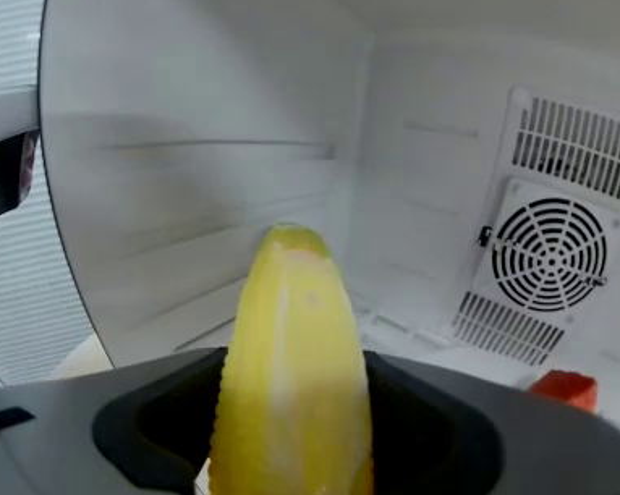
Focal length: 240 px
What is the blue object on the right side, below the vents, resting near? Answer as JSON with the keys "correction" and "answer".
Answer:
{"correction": "The object on the right below the vents is red, not blue.", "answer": "It appears near the back wall of the white compartment, beneath the vents."}
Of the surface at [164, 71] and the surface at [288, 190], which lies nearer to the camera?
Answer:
surface at [164, 71]
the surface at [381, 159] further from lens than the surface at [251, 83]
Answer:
Yes
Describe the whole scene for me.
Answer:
A dark gripper holds a yellow object that looks like corn, inside or in front of a white compartment resembling the inside of a fridge. The back wall has a round vent with slatted openings above and below it. A small red object sits off to the right.
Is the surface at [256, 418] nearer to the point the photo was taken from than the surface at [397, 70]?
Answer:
Yes
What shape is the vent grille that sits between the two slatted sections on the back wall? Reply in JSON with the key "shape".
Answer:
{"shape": "round"}
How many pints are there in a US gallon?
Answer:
There are 8 pints in a US gallon.
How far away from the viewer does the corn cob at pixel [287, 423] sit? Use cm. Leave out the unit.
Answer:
6.5
